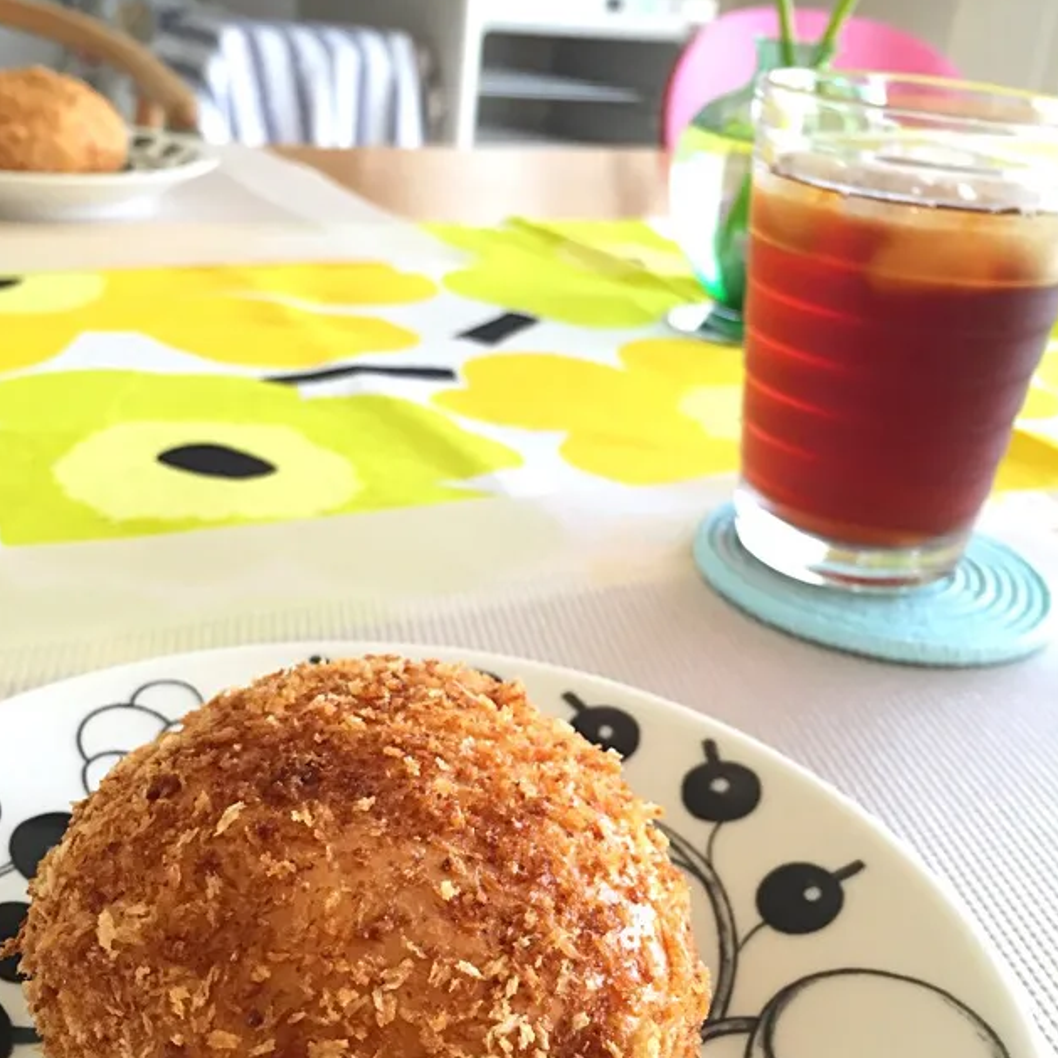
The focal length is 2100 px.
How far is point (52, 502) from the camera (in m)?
0.558
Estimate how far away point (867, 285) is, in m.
0.523
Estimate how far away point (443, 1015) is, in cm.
37.5
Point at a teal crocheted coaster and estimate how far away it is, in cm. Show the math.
Position in the image: (900, 619)
Opposite edges: (702, 576), (1045, 626)
Size in pixels = √((1045 - 702)² + (626 - 576)²) = 347 px
Physical size ≈ 8.8 cm
Depth = focal length · physical size / size in pixels = 2100 · 8.8 / 347 = 53.3 cm
